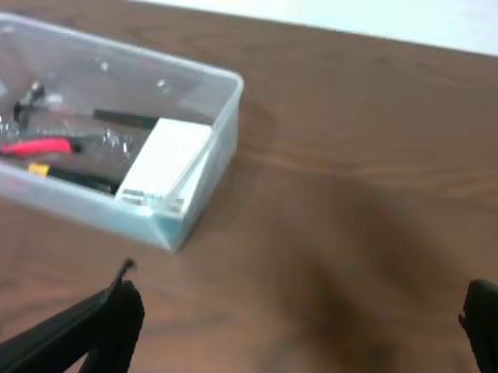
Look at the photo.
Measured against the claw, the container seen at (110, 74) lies left.
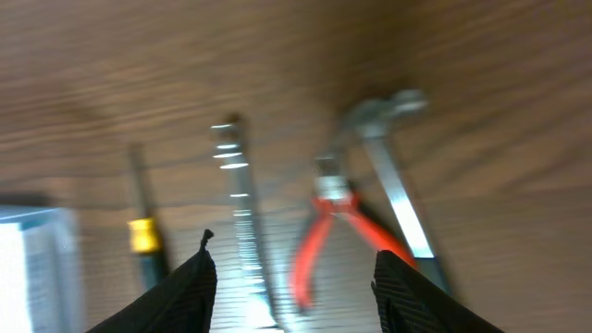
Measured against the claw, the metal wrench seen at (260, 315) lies left.
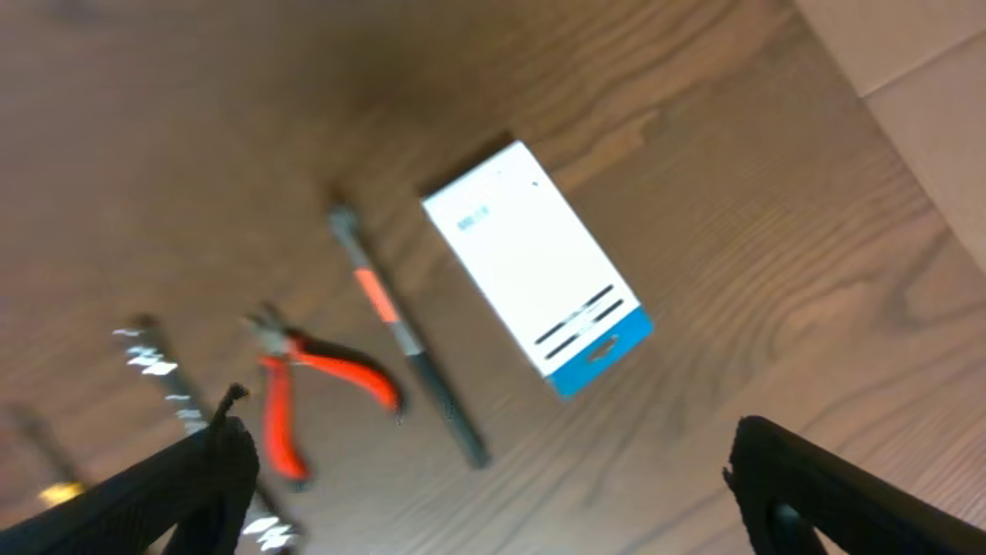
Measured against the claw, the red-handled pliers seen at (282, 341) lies left.
